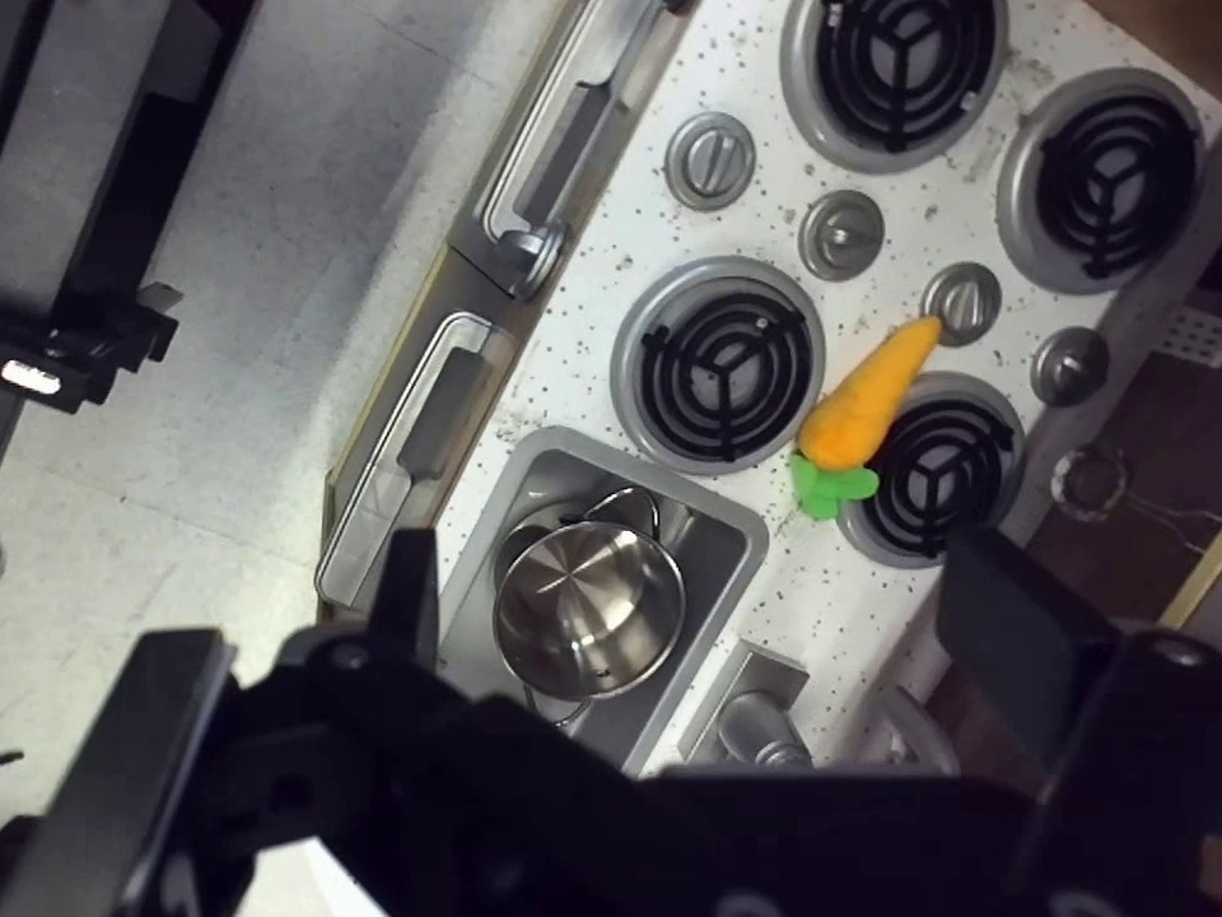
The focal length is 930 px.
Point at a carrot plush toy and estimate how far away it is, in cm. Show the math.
Location: (847, 424)
Opposite edges: (814, 518), (889, 337)
Size in pixels = sqrt((889 - 814)^2 + (518 - 337)^2) = 196 px
Physical size ≈ 12.3 cm
Distance = focal length * physical size / size in pixels = 930 * 12.3 / 196 = 58.4 cm
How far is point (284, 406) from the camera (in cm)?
113.1
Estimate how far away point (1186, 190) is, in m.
0.580
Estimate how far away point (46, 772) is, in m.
1.203
